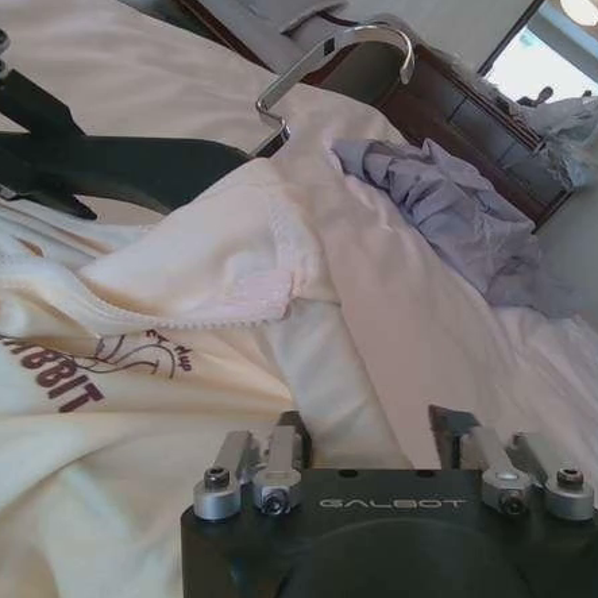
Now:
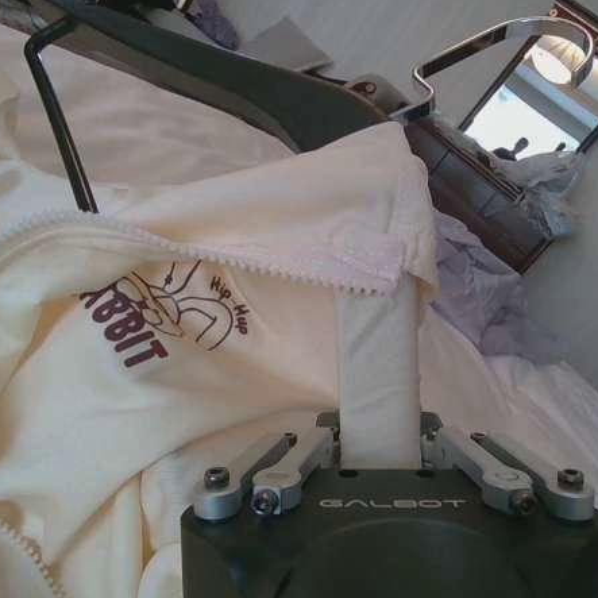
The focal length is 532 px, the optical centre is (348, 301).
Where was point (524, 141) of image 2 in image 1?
[548, 90]
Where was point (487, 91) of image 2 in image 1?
[509, 32]
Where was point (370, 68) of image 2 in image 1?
[386, 6]
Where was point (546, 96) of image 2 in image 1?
[571, 39]
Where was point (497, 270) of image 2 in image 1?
[509, 217]
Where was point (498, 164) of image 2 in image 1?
[518, 110]
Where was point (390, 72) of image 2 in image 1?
[408, 12]
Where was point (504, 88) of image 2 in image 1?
[526, 30]
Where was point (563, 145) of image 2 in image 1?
[589, 92]
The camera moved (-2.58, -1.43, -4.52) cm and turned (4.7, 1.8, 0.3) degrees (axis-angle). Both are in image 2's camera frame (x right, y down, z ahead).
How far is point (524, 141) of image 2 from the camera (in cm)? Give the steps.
Same point in image 1: (548, 90)
Lens distortion: small
Without the rotation = (548, 90) rotated by (-4.7, -1.8, -0.3) degrees = (523, 140)
Shift in x = 523 − 524 = -1 px, too small to triangulate
Depth by eye ≈ 308.0 cm
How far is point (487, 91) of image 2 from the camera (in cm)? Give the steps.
Same point in image 1: (509, 32)
Lens distortion: small
Without the rotation = (509, 32) rotated by (-4.7, -1.8, -0.3) degrees = (484, 86)
Shift in y = 86 − 91 = -5 px, too small to triangulate
Depth by eye ≈ 311.5 cm
